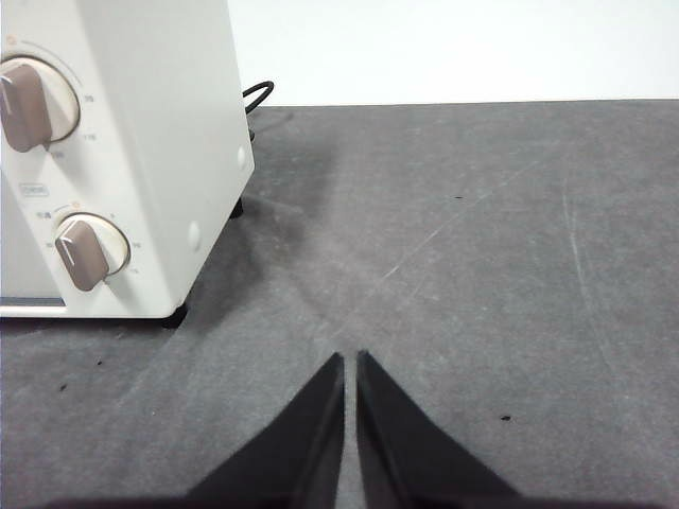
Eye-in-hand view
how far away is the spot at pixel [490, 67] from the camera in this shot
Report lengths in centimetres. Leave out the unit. 62.8
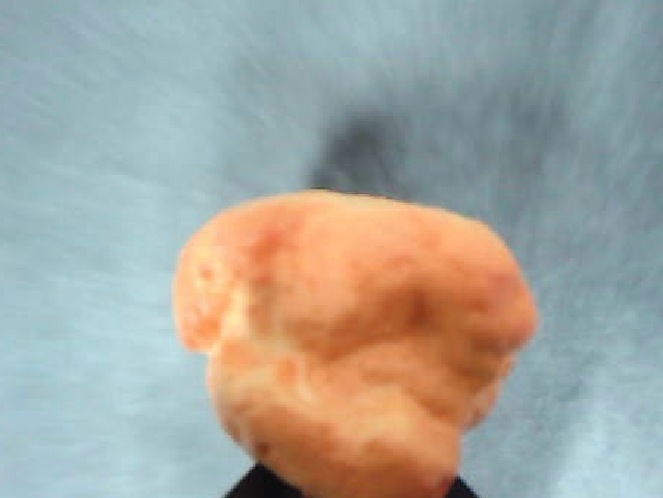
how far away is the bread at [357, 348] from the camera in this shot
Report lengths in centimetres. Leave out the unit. 8.7
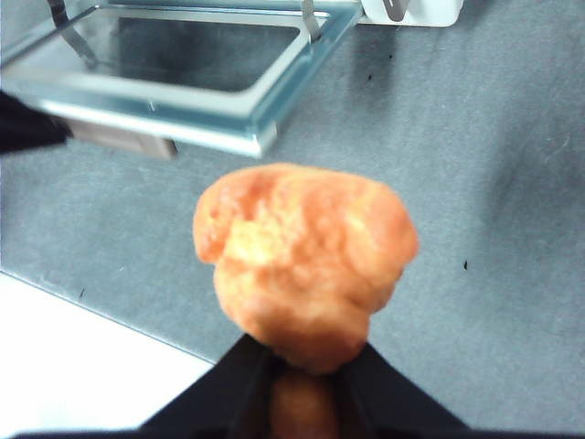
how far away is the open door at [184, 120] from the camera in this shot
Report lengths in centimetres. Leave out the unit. 21.8
